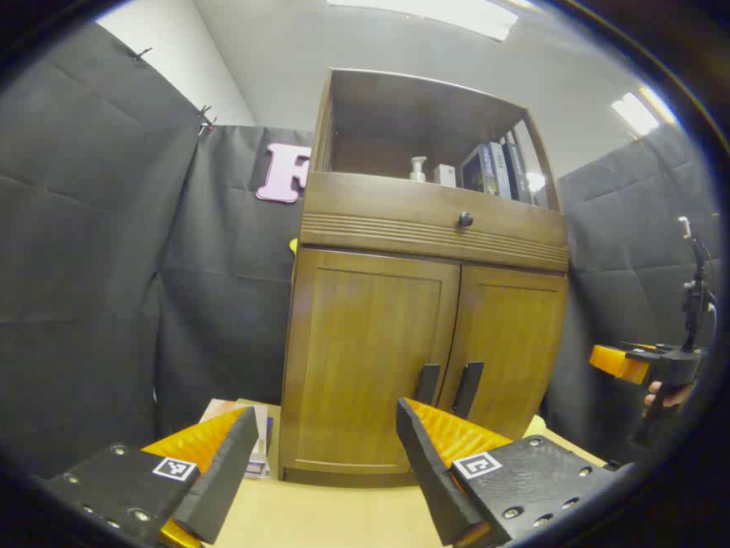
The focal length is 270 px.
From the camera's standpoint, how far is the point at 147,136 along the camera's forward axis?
68.3 cm

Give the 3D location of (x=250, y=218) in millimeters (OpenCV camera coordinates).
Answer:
(-468, -266, 1007)

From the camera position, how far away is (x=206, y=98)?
3.706ft

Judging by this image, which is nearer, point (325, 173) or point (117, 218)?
point (325, 173)

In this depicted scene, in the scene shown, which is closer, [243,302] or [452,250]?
[452,250]

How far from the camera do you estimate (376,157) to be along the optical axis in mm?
821

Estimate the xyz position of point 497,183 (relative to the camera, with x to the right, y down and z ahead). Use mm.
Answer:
(339, -248, 571)

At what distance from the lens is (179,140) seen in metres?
0.880

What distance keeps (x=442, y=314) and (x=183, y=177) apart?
1.226 m

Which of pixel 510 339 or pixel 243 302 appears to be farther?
pixel 243 302

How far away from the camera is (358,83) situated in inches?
23.30

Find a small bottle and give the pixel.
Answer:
(417,168)

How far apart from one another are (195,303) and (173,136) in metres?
0.895

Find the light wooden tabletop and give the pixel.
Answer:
(324,522)

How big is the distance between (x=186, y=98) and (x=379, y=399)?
1.637 metres

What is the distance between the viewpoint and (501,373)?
401 mm

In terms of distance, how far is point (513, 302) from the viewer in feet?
1.343

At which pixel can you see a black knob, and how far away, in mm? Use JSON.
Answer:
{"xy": [465, 218], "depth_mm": 386}

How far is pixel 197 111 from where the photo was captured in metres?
0.973

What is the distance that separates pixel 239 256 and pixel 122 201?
549 millimetres
